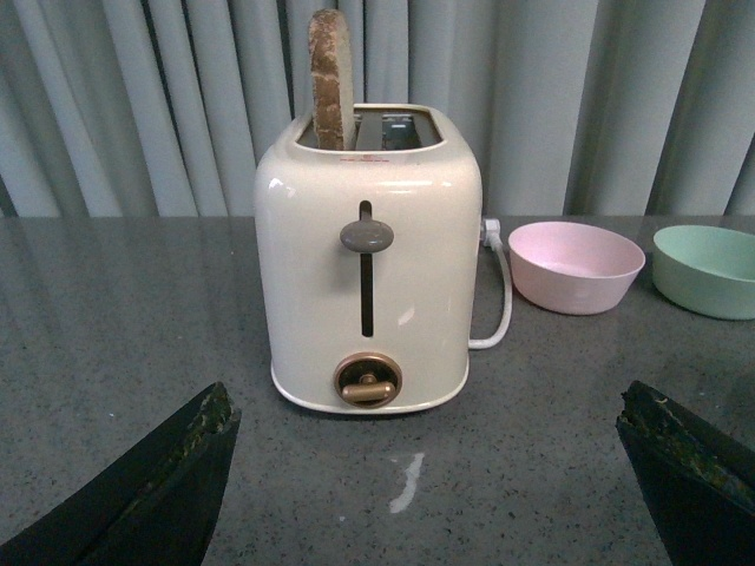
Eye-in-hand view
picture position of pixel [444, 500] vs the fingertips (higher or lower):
Lower.
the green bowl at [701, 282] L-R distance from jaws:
26 cm right.
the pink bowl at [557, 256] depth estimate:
49 cm.
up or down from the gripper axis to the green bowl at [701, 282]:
Down.
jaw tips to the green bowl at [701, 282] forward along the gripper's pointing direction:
27 cm.
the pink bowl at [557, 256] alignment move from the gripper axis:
18 cm right and 14 cm down.
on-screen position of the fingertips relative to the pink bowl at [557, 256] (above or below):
Below.
